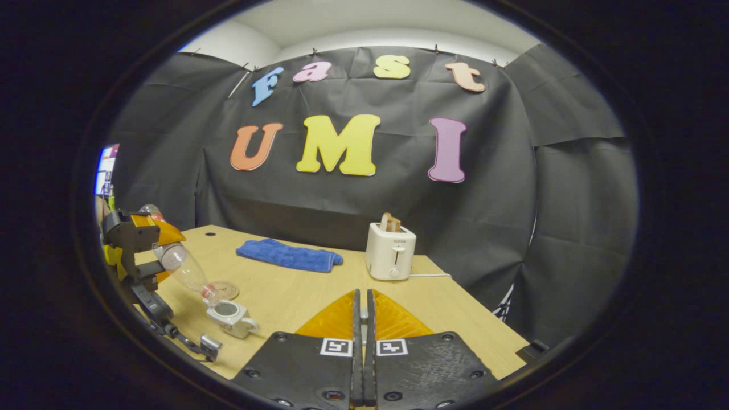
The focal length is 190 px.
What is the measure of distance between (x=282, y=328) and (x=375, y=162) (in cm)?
69.7

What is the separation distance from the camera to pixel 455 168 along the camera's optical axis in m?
0.62

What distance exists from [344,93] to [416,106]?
0.36 m

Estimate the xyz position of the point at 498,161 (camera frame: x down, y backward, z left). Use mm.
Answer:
(-209, -557, -520)

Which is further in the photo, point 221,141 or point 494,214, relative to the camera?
point 221,141

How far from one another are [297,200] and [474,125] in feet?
2.77

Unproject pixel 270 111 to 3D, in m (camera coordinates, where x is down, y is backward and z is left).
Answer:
(-0.618, -0.784, 0.532)

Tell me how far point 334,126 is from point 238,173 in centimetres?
56.7

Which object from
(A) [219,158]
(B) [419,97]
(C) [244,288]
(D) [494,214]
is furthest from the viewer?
(A) [219,158]

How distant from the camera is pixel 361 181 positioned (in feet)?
2.42

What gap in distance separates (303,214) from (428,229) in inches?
21.15

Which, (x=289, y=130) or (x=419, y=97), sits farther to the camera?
(x=289, y=130)

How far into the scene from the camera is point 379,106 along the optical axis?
70.5 centimetres

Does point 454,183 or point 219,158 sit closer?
point 454,183

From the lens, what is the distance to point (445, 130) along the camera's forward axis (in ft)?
2.01

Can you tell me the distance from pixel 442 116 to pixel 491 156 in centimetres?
27.2

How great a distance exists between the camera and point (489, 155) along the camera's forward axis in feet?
1.87

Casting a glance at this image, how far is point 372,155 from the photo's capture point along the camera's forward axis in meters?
0.72

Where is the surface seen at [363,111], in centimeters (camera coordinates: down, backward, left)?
(-49.3, -71.7, 1.2)

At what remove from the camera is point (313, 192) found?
2.505 ft

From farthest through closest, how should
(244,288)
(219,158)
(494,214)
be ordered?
(219,158), (494,214), (244,288)

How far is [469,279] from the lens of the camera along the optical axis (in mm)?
611

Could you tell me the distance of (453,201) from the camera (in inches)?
25.92
